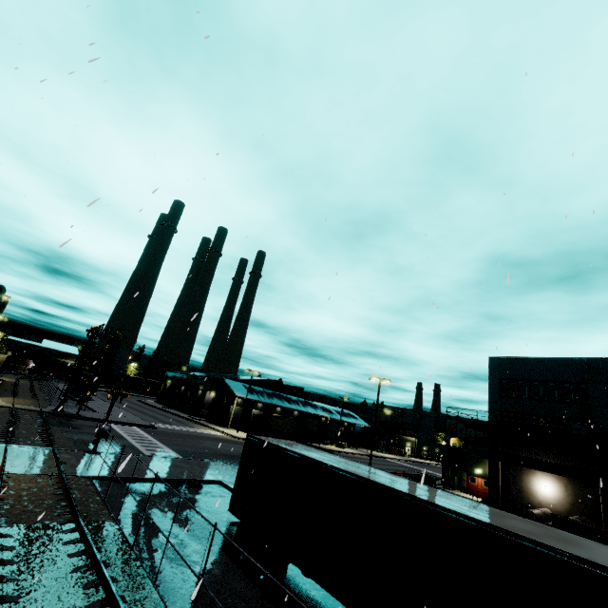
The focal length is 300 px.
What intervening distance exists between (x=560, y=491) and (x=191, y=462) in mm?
30837

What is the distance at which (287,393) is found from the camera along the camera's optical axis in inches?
2613

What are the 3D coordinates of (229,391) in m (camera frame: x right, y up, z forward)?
(-14.02, -16.52, 57.16)

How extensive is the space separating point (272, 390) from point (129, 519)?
2099 inches

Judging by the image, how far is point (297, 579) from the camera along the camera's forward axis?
10.4 meters

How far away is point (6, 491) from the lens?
437 inches

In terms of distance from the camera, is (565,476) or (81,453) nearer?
(81,453)

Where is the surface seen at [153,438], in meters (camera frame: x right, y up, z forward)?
(-14.53, -12.98, 29.34)

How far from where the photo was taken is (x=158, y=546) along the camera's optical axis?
995 cm

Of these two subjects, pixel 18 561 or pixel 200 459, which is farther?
pixel 200 459

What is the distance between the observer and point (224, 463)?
25.4 metres

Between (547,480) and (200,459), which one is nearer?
(200,459)

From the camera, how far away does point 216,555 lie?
428 inches

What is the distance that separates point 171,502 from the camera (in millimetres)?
14922

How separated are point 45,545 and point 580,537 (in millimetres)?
13503

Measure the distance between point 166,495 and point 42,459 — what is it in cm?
656

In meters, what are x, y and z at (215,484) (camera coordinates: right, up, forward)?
(-5.46, -11.06, 18.67)

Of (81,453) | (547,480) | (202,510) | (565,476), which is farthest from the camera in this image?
(547,480)

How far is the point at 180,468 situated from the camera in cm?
1950

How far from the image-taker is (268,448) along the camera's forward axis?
11633 mm

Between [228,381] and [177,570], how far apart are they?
49.0m

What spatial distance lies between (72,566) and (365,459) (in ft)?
174

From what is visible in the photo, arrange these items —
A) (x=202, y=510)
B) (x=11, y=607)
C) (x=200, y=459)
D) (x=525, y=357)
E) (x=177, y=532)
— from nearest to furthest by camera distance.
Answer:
(x=11, y=607) → (x=177, y=532) → (x=202, y=510) → (x=200, y=459) → (x=525, y=357)
